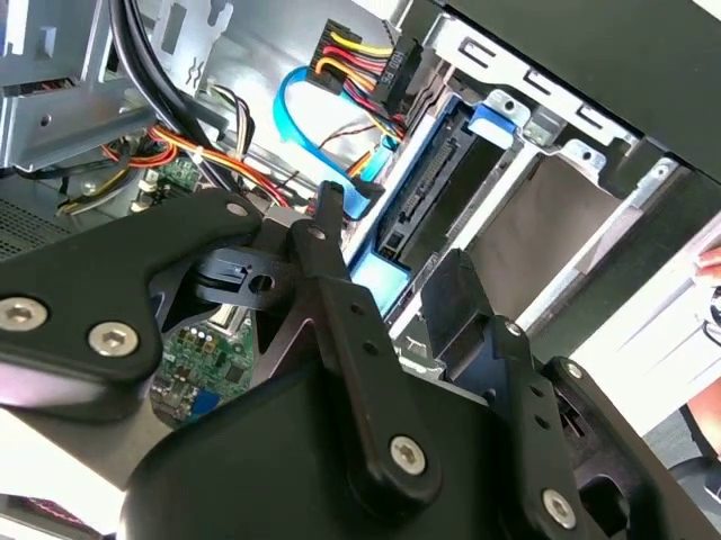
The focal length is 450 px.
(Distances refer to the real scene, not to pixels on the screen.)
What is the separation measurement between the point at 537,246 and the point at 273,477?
0.228 metres

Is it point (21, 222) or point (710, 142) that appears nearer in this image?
point (710, 142)

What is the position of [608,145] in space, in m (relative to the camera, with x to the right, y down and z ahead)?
(0.091, -0.044, 0.161)

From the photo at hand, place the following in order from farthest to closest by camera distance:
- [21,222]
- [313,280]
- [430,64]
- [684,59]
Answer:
[21,222] > [430,64] > [684,59] > [313,280]

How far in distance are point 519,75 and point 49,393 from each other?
15.1 cm

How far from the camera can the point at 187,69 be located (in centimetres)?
25.7

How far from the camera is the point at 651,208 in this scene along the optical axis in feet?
0.525

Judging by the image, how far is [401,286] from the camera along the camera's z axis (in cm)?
19.9

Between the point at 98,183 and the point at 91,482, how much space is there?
34.2 centimetres

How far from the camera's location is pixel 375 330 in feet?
0.281

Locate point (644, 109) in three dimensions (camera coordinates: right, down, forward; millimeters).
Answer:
(92, -51, 142)

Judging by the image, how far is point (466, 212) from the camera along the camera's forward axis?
0.187 metres

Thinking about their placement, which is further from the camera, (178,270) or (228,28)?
(228,28)

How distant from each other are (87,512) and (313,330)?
0.045m

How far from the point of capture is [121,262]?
78 millimetres

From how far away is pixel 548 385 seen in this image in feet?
0.329

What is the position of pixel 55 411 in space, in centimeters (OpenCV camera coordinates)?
(-4.2, 2.0, 6.1)

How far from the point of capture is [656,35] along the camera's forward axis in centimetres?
13.3

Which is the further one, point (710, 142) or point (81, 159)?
point (81, 159)

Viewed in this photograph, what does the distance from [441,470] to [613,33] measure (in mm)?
138

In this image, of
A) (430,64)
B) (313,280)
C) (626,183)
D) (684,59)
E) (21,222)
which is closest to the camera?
(313,280)

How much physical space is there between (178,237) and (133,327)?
0.027 m

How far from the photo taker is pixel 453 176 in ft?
0.591
